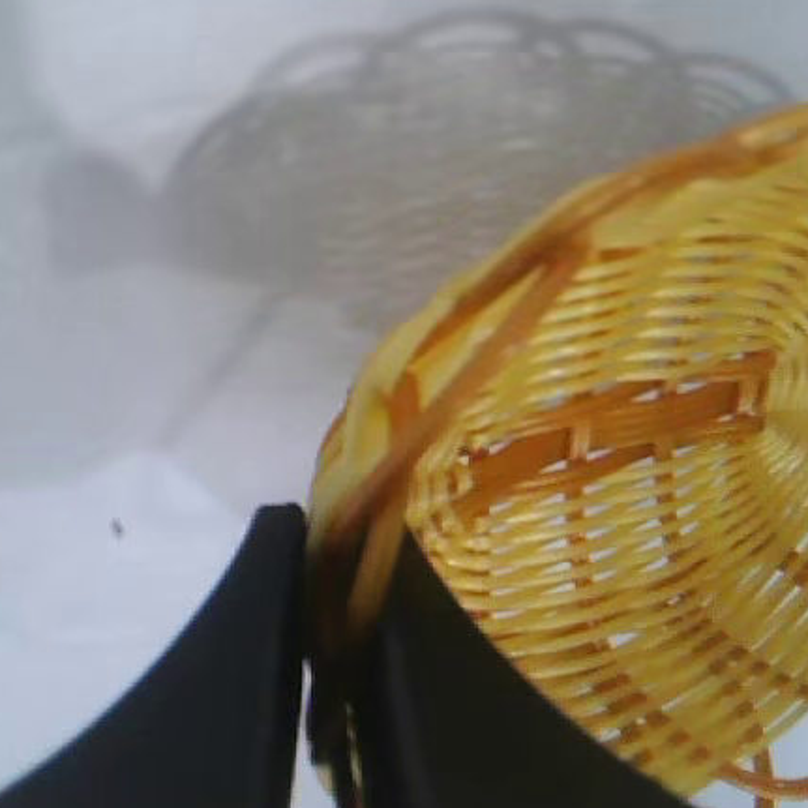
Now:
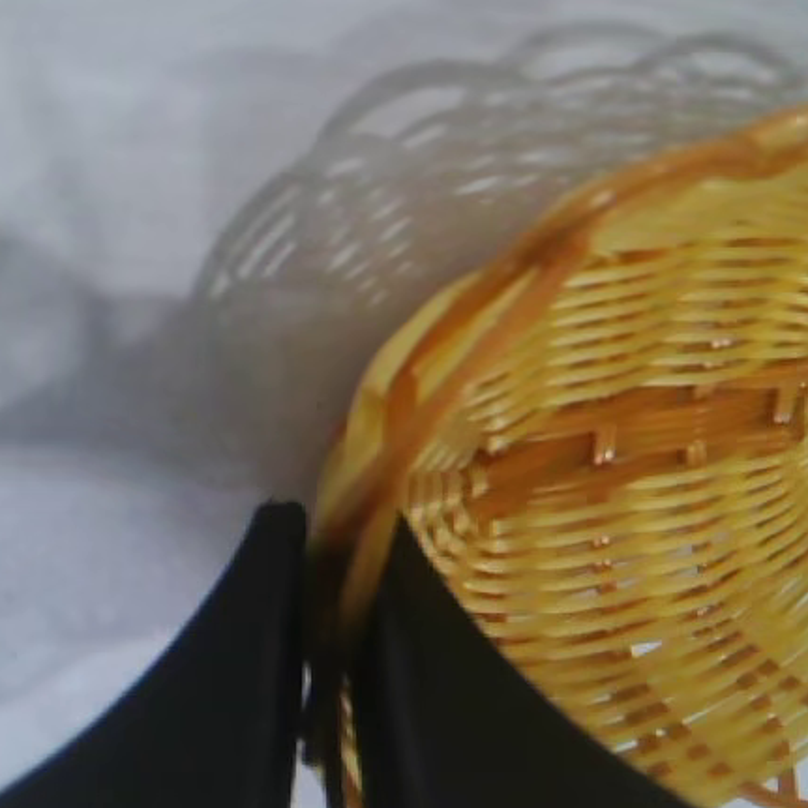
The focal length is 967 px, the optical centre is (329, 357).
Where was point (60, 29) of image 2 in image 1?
[293, 319]
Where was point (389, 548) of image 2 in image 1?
on the gripper
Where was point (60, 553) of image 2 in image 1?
hidden
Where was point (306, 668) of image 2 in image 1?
on the gripper
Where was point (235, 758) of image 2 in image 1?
on the gripper
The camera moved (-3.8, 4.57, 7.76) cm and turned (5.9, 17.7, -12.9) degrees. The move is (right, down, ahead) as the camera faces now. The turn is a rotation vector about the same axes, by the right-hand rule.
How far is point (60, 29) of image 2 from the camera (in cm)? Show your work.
In image 1: (293, 319)
Lens distortion: small
With the camera's turn undone = (293, 319) rotated by (-5.9, -17.7, 12.9) degrees = (-19, 377)
Parallax in y = 377 - 29 = 348 px
Pixels from centre = 377 - 357 = 20 px
Depth = (focal length * move down - pixels from centre * move ahead) / parallax = (967 * 4.57 - 20 * 7.76) / 348 = (4419.19 - 155.2) / 348 = 4263.99 / 348 = 12.3 cm
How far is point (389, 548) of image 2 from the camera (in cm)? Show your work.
In image 1: it moves with the camera, so can't triangulate
Estimated depth ~ 10.7 cm
